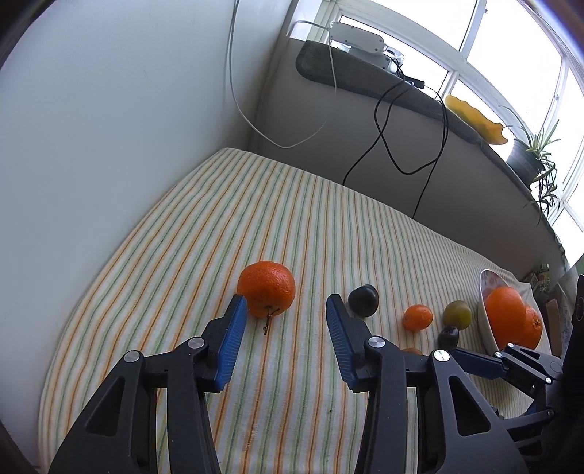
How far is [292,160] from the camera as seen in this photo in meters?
0.457

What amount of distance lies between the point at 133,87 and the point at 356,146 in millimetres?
407

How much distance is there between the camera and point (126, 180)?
0.132 meters

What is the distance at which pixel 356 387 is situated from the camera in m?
0.064

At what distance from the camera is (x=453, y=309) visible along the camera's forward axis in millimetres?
171

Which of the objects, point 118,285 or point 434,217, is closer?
point 118,285

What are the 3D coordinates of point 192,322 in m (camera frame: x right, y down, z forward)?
(-0.060, 0.050, 0.126)

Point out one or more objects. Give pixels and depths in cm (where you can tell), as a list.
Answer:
- grey-padded sill (364, 80): 31.7 cm
- white-framed window (510, 54)

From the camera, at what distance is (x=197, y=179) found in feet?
0.720

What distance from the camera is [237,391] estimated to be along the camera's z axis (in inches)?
4.08

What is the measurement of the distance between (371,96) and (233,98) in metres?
0.252

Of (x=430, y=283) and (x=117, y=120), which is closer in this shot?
(x=117, y=120)

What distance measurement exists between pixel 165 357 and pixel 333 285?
0.138m

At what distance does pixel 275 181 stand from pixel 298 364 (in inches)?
7.70

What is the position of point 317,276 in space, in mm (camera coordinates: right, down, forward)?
(24, 28, 179)

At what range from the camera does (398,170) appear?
42.3 centimetres

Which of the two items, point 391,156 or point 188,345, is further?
point 391,156

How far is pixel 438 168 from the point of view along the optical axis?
0.399 m
